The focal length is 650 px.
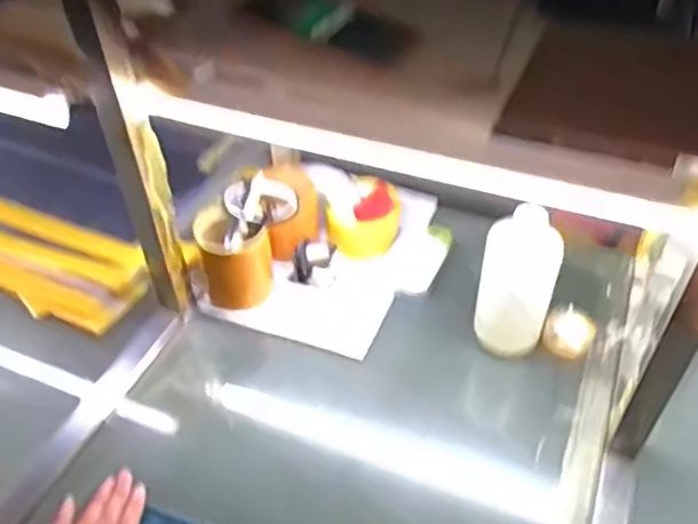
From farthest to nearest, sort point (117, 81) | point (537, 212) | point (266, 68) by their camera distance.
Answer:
point (266, 68) → point (537, 212) → point (117, 81)

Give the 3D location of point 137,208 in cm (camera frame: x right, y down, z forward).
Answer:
(-21.2, -5.3, 65.2)

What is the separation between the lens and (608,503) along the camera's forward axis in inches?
23.48

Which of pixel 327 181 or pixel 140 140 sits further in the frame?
pixel 327 181

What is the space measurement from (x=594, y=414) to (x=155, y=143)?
511mm

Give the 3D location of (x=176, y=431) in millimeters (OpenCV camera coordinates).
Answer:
(-189, 187, 712)

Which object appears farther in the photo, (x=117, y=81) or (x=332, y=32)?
(x=332, y=32)

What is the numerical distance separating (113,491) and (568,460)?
432 mm

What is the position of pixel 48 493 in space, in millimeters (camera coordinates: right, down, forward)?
(-291, 224, 628)

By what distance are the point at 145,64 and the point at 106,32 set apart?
2.39 inches

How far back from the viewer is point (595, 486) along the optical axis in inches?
23.85

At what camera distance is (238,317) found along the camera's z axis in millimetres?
788

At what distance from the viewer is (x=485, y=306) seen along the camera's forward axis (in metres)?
0.675

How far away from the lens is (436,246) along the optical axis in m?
0.824

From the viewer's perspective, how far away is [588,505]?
0.596m

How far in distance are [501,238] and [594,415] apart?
0.666 ft

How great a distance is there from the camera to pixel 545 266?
64.8 centimetres

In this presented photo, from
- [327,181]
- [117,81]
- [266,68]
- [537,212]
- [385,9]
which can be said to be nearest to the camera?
[117,81]

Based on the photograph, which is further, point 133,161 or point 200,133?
point 200,133

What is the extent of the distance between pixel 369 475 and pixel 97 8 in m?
0.521

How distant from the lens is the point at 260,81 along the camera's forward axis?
0.707 meters

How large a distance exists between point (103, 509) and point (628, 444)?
496 mm

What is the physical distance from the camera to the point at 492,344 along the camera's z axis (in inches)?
27.38
